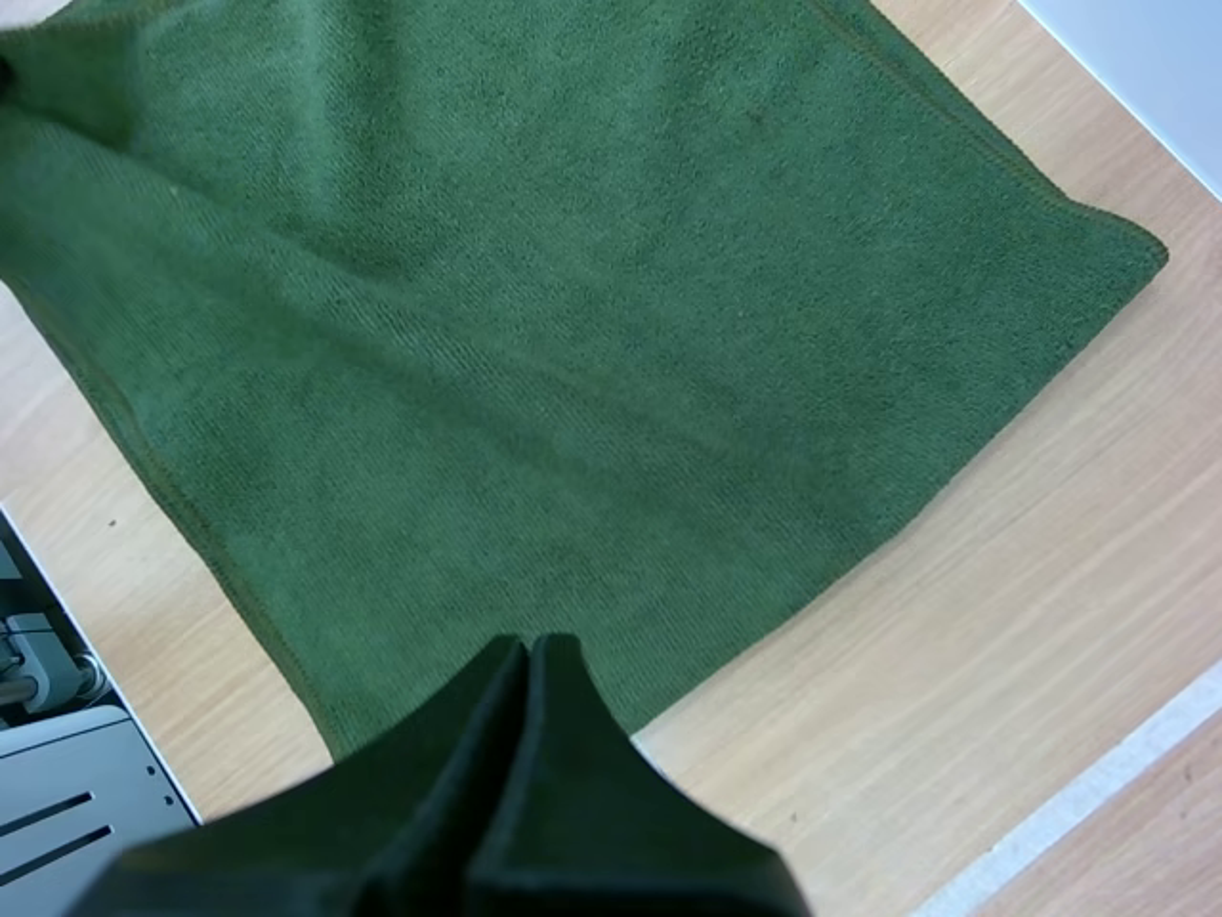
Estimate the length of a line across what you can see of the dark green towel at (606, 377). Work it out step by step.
Actual size ≈ 38.4 cm
Endpoints: (73, 377), (1053, 377)
Size in the image = 1053 - 73 = 980 px
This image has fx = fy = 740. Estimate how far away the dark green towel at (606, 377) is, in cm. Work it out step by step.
Distance = focal length · actual size / size in the image = 740 · 38.4 / 980 = 29.0 cm
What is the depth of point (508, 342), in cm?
28.8
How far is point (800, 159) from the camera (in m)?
0.287
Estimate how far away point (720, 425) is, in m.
0.278
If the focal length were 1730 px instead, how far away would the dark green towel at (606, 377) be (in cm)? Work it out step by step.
Distance = focal length · actual size / size in the image = 1730 · 38.4 / 980 = 67.8 cm
